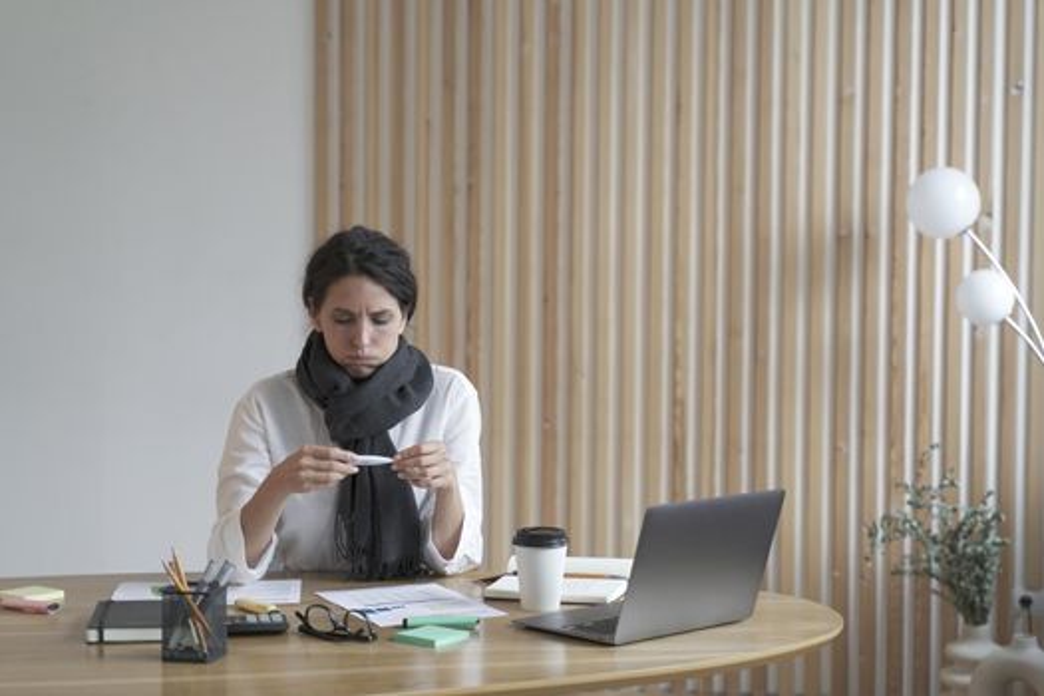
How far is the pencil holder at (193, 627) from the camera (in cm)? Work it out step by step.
Opposite edges: (193, 583), (193, 662)
Real size across the view ~ 12.3 cm
Apparent size = 662 - 583 = 79 px
Focal length ~ 1370 px
Distance = focal length * real size / apparent size = 1370 * 12.3 / 79 = 213.3 cm
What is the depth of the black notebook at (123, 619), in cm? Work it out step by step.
Opposite edges: (87, 623), (161, 623)
Real size across the view ~ 12.1 cm
Apparent size = 161 - 87 = 74 px
Distance = focal length * real size / apparent size = 1370 * 12.1 / 74 = 224.0 cm
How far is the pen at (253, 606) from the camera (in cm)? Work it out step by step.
Opposite edges: (232, 604), (278, 608)
Real size across the view ~ 8.0 cm
Apparent size = sqrt((278 - 232)**2 + (608 - 604)**2) = 46 px
Distance = focal length * real size / apparent size = 1370 * 8.0 / 46 = 238.3 cm
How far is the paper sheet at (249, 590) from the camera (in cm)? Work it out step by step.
Opposite edges: (113, 591), (301, 591)
Real size across the view ~ 35.9 cm
Apparent size = 301 - 113 = 188 px
Distance = focal length * real size / apparent size = 1370 * 35.9 / 188 = 261.6 cm
